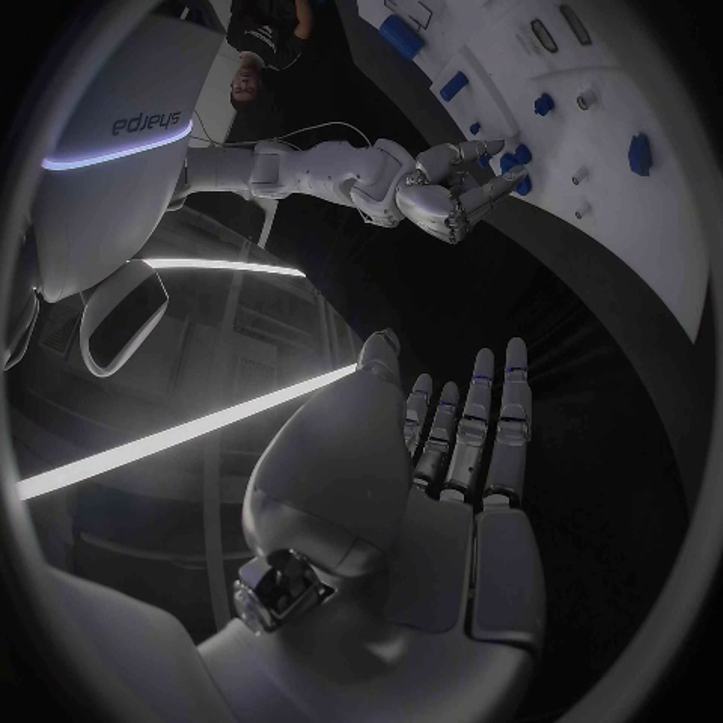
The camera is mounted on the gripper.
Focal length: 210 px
How far away does the surface at 219,543 sit from the point where this was shot, in centimetres? 152
the surface at 187,393 vs the surface at 208,344, which is further away surface at 208,344
how far away is the surface at 222,449 from the camera in this shot
(in centimetres) 194
In this picture, how far from the camera is the surface at 229,359, in centimetres? 221
Is it more than 140 cm from the camera to the surface at 202,315? (Y/N) Y
what is distance of the surface at 225,317 to the camera
(in centimetres) 227
